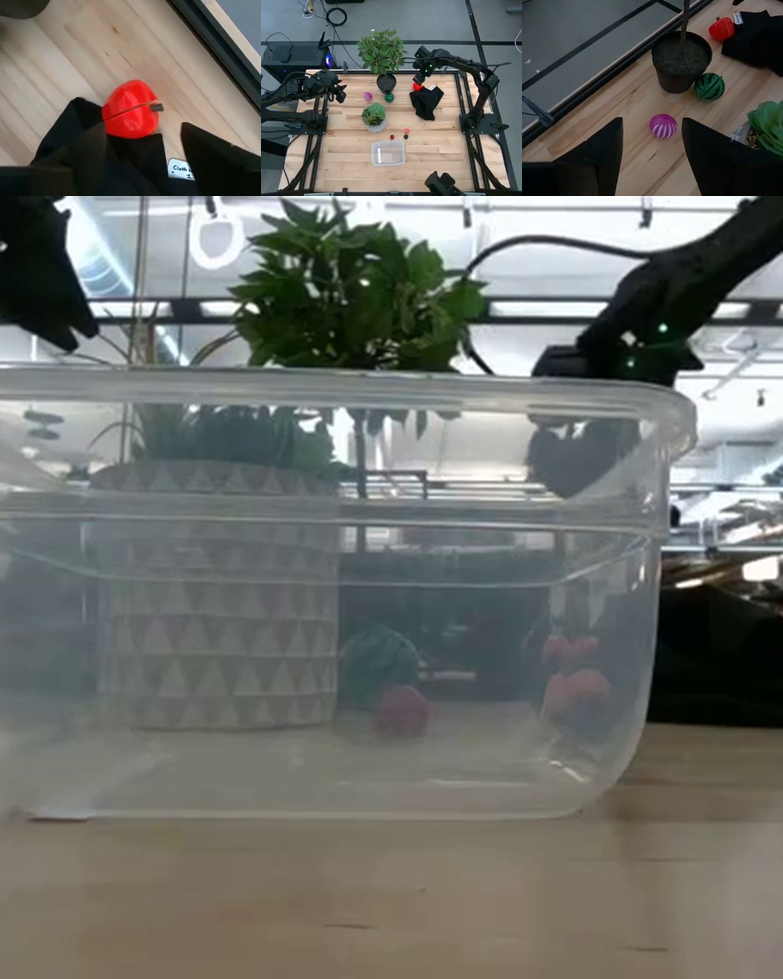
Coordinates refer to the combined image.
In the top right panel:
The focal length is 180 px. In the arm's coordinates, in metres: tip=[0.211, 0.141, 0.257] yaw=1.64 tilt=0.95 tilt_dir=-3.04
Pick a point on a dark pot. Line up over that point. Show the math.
Dark pot: pixel (681, 63)
Going straight down, the gripper lands at: (648, 190)
Gap right in the image ≈ 0.072 m
Gap up in the image ≈ 0.218 m
Image right, in the arm's axes = (cos(yaw), sin(yaw)) = (cos(1.64), sin(1.64)) = (-0.069, 0.998)
Image up, in the arm's axes = (-sin(yaw), cos(yaw)) = (-0.998, -0.069)
Move = gap right × image right + gap up × image up = 0.072 × (-0.069, 0.998) + 0.218 × (-0.998, -0.069) = (-0.223, 0.057) m
Target = tip + move = (0.211, 0.141) + (-0.223, 0.057) = (-0.012, 0.198) m
Distance to move = √((-0.223)² + 0.057²) = 0.230 m
Lined up already (within 0.02 m)? 0.230 ≥ 0.02, so no
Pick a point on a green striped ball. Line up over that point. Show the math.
Green striped ball: pixel (709, 86)
Going straight down, the gripper lands at: (648, 190)
Gap right in the image ≈ 0.130 m
Gap up in the image ≈ 0.182 m
Image right, in the arm's axes = (cos(yaw), sin(yaw)) = (cos(1.64), sin(1.64)) = (-0.069, 0.998)
Image up, in the arm's axes = (-sin(yaw), cos(yaw)) = (-0.998, -0.069)
Move = gap right × image right + gap up × image up = 0.130 × (-0.069, 0.998) + 0.182 × (-0.998, -0.069) = (-0.191, 0.117) m
Target = tip + move = (0.211, 0.141) + (-0.191, 0.117) = (0.020, 0.258) m
Distance to move = √((-0.191)² + 0.117²) = 0.224 m
Lined up already (within 0.02 m)? 0.224 ≥ 0.02, so no
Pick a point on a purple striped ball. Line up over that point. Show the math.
Purple striped ball: pixel (663, 126)
Going straight down, the gripper lands at: (648, 190)
Gap right in the image ≈ 0.030 m
Gap up in the image ≈ 0.102 m
Image right, in the arm's axes = (cos(yaw), sin(yaw)) = (cos(1.64), sin(1.64)) = (-0.069, 0.998)
Image up, in the arm's axes = (-sin(yaw), cos(yaw)) = (-0.998, -0.069)
Move = gap right × image right + gap up × image up = 0.030 × (-0.069, 0.998) + 0.102 × (-0.998, -0.069) = (-0.104, 0.023) m
Target = tip + move = (0.211, 0.141) + (-0.104, 0.023) = (0.107, 0.164) m
Distance to move = √((-0.104)² + 0.023²) = 0.107 m
Lined up already (within 0.02 m)? 0.107 ≥ 0.02, so no
